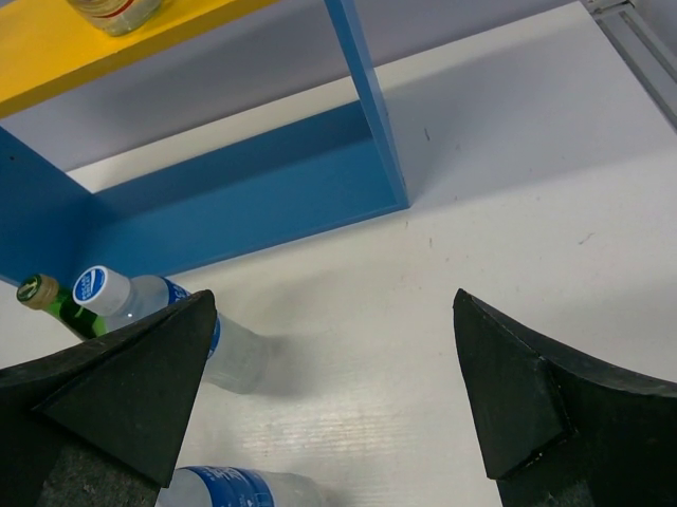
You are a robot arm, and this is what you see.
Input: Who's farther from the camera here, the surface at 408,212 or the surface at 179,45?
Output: surface at 179,45
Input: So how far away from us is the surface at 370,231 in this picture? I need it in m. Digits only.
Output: 0.479
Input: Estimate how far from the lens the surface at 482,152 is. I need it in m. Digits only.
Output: 0.484
